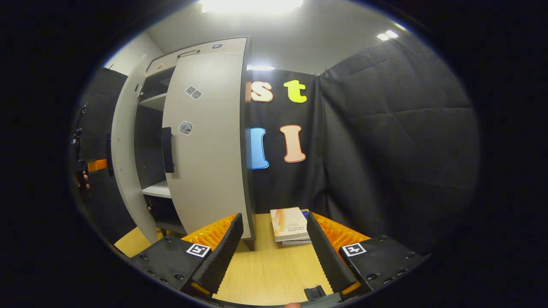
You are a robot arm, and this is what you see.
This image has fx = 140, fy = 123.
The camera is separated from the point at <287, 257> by 506 mm.
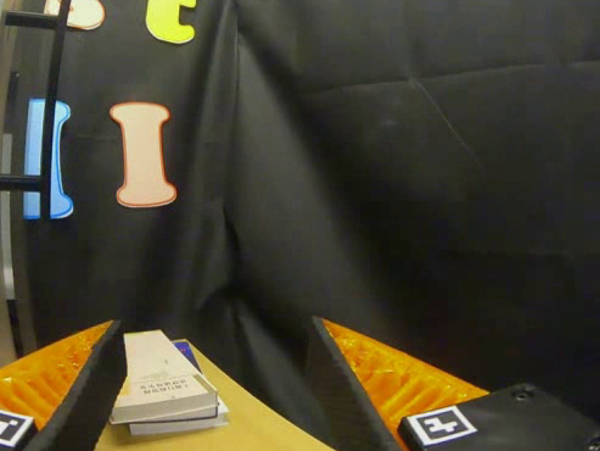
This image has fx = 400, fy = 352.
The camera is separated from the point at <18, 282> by 339 mm.
